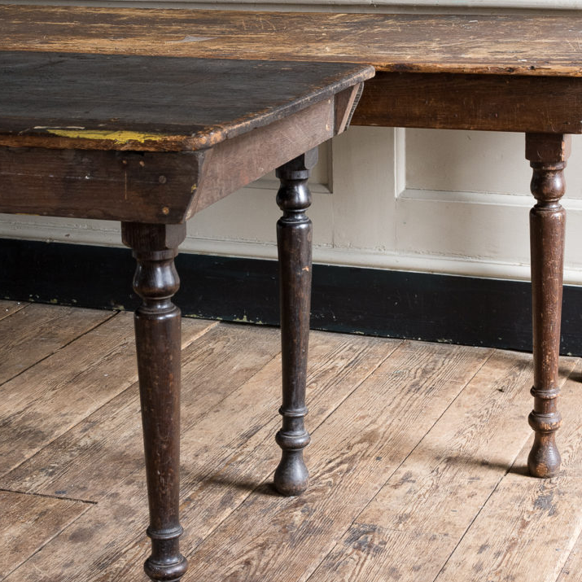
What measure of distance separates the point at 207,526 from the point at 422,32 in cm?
110

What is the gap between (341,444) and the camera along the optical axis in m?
2.38

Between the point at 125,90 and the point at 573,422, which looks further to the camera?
the point at 573,422

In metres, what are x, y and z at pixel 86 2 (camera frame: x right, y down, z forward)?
(-0.56, -0.79, 3.05)

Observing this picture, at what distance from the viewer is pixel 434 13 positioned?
2740 millimetres

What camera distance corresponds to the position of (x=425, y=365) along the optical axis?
280cm

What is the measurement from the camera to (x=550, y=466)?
2.22 meters

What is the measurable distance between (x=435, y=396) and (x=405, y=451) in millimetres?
299

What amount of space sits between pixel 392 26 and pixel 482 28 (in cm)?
20

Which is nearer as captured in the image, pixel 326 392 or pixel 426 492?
pixel 426 492

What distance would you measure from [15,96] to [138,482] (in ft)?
2.98

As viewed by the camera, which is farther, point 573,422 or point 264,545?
point 573,422

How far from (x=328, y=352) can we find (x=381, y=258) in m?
0.29

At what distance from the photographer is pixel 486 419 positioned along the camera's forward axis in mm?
2495

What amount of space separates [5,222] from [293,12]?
1170 millimetres

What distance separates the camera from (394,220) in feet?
9.71

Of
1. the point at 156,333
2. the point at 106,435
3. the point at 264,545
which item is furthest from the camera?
the point at 106,435

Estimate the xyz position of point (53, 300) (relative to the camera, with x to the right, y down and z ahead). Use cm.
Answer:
(-71, 3, 332)

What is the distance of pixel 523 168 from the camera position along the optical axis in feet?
9.18

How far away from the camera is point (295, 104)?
1592mm

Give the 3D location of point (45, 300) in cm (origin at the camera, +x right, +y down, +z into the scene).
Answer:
(-73, 3, 333)

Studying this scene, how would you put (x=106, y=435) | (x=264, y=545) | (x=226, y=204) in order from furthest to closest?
(x=226, y=204) > (x=106, y=435) > (x=264, y=545)

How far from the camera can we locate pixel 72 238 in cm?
328
